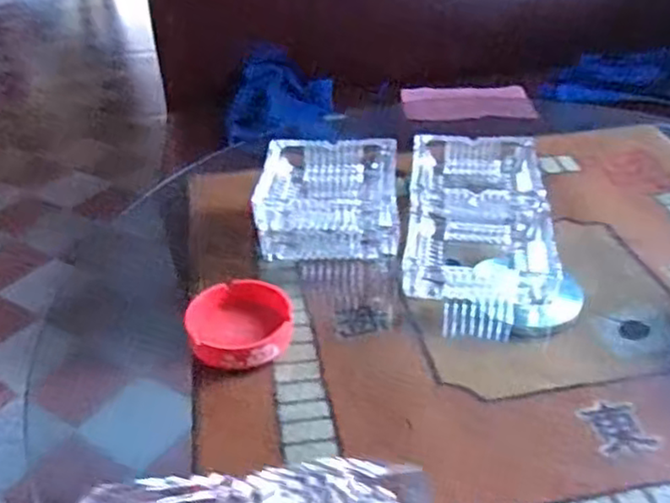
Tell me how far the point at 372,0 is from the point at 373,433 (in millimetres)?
1414

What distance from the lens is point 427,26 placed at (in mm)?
1722

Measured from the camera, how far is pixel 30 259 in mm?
2156

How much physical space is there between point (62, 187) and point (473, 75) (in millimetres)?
1359

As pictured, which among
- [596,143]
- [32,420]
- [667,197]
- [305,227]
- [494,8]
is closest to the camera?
[305,227]

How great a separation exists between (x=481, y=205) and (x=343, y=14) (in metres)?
1.115

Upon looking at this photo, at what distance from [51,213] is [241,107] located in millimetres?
1037

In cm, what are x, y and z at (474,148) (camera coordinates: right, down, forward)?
(18.0, -13.2, 88.3)

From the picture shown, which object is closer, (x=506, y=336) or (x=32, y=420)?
(x=506, y=336)

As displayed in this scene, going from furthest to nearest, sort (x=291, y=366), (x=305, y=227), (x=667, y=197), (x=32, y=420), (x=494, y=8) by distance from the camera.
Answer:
(x=494, y=8), (x=32, y=420), (x=667, y=197), (x=305, y=227), (x=291, y=366)

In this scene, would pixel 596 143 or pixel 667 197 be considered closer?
pixel 667 197

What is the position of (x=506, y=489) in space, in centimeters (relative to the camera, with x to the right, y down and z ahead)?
(12.9, 18.0, 50.1)

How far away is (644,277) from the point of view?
0.712m

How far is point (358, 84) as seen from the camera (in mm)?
1763

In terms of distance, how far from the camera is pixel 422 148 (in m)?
0.881

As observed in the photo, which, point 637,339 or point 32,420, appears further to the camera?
point 32,420

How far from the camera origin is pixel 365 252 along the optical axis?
722mm

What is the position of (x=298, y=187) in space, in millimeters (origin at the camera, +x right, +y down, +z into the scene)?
(-43, -74, 791)

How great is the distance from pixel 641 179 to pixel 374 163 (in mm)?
360

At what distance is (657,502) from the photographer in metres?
0.489

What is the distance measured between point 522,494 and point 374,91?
139.1cm

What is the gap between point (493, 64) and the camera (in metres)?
1.727

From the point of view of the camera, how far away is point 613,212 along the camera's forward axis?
2.709ft
